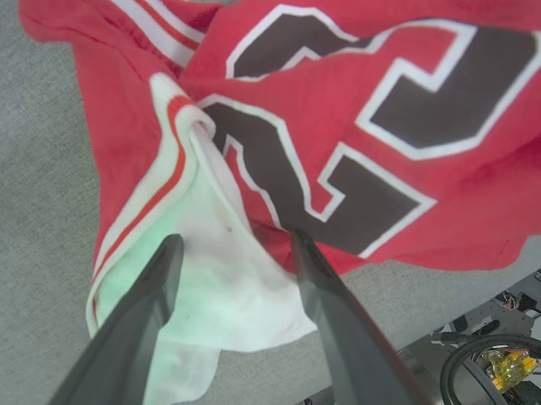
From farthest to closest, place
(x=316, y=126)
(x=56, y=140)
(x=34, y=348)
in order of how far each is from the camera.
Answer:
(x=34, y=348) → (x=56, y=140) → (x=316, y=126)

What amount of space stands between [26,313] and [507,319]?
2.222 ft

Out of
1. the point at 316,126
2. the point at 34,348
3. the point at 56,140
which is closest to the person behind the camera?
the point at 316,126

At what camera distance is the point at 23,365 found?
168mm

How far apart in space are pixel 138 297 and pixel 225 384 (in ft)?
0.558

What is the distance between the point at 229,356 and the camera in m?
0.191

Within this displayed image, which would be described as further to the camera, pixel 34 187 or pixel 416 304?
pixel 416 304

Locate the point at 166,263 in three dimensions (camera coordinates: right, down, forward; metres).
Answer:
(-0.032, 0.019, 0.084)

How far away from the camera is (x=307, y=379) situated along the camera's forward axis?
0.208 metres

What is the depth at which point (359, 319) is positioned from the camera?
0.220 feet

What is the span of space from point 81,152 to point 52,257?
0.066 metres

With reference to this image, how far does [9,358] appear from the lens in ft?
0.542

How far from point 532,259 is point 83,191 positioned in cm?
30.0

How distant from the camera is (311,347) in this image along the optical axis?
198 mm

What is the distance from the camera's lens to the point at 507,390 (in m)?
0.519

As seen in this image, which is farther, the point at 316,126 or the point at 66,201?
the point at 66,201

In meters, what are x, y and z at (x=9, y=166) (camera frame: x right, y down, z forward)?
(-0.139, -0.019, 0.131)

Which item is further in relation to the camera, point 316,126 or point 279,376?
point 279,376

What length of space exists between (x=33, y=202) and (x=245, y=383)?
18.6 centimetres

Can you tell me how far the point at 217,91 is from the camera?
0.101 metres

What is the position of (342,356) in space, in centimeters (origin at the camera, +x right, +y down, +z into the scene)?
(1.6, 3.4, 6.4)

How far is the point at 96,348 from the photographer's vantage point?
0.188 feet

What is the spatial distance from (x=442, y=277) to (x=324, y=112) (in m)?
0.163
